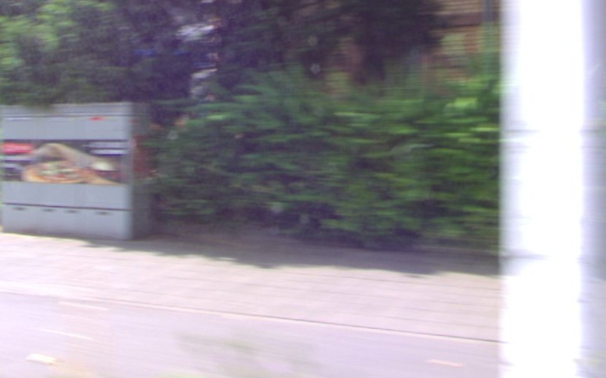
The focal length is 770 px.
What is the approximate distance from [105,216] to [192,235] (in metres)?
1.05

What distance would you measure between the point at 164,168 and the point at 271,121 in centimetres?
171

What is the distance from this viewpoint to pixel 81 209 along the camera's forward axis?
920 centimetres

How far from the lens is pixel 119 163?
8.91 m

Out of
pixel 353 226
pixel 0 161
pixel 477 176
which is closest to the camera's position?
pixel 477 176

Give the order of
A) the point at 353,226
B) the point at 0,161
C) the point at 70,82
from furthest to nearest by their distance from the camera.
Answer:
1. the point at 0,161
2. the point at 70,82
3. the point at 353,226

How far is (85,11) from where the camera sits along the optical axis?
863 cm

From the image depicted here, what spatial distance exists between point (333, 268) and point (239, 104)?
2.15 metres

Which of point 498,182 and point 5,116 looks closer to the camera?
point 498,182

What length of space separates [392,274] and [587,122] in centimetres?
524

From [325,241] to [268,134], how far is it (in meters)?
1.30

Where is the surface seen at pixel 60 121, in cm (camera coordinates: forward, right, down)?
(921, -297, -79)

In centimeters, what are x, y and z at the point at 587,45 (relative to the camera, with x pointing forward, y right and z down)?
(206, 74, -37)

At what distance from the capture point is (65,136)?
9166 mm

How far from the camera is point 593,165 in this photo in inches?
82.3

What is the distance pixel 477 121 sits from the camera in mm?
7550

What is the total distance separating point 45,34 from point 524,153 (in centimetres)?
576

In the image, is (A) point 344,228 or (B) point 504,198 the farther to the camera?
(A) point 344,228

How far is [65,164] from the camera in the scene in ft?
30.1

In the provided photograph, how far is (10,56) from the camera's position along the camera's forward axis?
9.38m

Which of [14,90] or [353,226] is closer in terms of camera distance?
[353,226]

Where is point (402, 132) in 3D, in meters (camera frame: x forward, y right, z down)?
(7.79, 0.98, -0.55)

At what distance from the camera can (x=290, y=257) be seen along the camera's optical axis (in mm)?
8024
